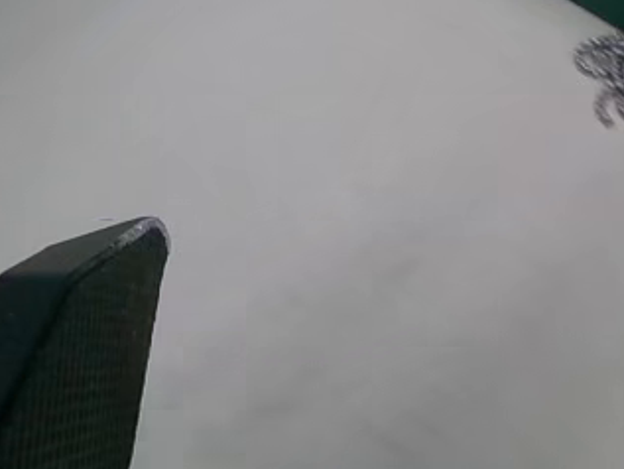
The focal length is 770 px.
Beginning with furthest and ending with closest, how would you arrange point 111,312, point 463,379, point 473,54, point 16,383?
point 473,54 > point 463,379 > point 111,312 > point 16,383

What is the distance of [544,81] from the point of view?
237mm

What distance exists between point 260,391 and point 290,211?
0.053m

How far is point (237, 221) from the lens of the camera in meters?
0.229

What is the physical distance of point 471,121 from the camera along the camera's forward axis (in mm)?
234

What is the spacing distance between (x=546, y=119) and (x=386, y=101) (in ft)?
0.164

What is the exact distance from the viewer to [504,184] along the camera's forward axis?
0.223m

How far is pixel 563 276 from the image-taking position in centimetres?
20.8

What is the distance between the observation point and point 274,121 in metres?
0.243

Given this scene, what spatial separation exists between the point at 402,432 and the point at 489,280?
48 millimetres

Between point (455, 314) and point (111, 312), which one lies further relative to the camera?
point (455, 314)

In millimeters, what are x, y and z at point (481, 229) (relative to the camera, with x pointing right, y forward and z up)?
(49, 218, 1)

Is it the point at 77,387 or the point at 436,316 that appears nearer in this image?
the point at 77,387

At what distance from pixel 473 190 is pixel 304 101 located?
0.203 feet

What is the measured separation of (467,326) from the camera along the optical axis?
0.206 metres

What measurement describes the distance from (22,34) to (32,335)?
231 millimetres

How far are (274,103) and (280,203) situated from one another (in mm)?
37

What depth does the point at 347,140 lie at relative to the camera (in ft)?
0.776

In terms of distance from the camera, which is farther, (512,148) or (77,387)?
(512,148)

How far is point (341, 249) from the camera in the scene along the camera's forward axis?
0.723ft

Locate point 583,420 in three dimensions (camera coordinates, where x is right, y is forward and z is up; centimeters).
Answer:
(6.8, 19.1, -4.7)

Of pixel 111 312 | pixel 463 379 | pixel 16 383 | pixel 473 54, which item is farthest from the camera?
pixel 473 54

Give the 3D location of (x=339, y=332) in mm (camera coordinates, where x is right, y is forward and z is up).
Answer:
(8, 210, -26)
